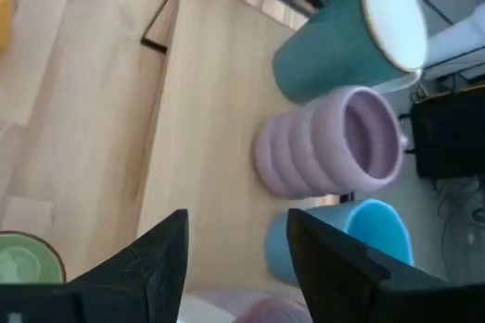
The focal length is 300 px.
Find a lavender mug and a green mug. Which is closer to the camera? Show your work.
Lavender mug: at (331, 144), depth ≈ 21.9 cm
Green mug: at (358, 46), depth ≈ 24.8 cm
Depths: 21.9 < 24.8
Closer: lavender mug
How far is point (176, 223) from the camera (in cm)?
9.1
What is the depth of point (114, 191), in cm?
37.4
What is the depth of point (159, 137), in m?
0.255
